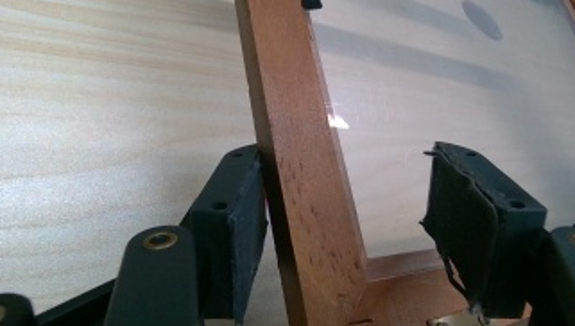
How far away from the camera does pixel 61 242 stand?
0.112 metres

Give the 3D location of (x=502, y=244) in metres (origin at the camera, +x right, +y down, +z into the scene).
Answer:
(0.039, 0.015, 0.068)

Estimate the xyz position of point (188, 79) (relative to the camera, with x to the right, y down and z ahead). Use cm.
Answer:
(-3.9, -3.4, 15.9)

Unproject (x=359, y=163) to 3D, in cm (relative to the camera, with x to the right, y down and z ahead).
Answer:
(3.3, 0.0, 17.7)

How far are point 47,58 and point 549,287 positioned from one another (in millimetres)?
157

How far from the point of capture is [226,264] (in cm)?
7.0

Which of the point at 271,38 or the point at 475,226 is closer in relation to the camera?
the point at 475,226

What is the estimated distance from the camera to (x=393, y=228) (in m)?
0.165

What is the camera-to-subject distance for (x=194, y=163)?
0.464ft

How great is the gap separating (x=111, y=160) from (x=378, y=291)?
3.71 inches

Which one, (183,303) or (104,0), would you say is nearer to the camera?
(183,303)

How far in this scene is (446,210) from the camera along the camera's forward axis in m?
0.087

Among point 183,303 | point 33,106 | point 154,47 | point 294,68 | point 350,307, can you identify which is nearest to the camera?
point 183,303

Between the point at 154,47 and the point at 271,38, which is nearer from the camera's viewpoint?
the point at 271,38

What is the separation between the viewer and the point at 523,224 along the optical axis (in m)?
0.067

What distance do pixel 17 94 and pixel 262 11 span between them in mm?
83

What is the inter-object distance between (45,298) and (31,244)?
0.59 inches

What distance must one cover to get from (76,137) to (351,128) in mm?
115

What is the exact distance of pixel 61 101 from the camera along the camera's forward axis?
13.2 cm

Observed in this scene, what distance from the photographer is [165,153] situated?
0.139m

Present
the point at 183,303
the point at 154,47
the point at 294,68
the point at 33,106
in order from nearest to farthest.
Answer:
the point at 183,303 → the point at 294,68 → the point at 33,106 → the point at 154,47

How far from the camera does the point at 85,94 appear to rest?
0.136 metres
